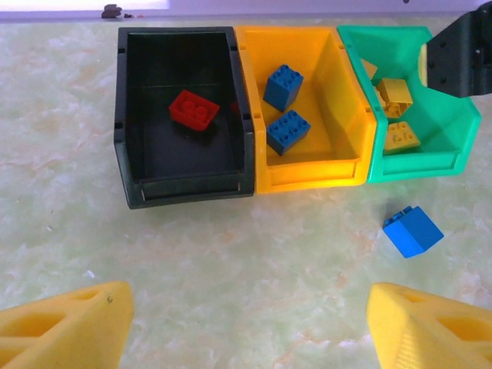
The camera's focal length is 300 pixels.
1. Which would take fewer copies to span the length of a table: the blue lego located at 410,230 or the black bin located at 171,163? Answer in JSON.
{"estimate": "the black bin"}
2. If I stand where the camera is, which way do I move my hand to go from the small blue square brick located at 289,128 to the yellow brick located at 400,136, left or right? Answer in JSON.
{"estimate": "right"}
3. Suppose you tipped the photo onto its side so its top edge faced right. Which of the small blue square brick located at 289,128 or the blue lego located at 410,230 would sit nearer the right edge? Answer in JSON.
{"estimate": "the small blue square brick"}
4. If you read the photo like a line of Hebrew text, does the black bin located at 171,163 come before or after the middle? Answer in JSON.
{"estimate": "after"}
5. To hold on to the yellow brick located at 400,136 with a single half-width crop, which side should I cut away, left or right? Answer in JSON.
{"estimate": "left"}
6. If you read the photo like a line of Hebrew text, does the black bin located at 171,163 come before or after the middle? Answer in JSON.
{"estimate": "after"}
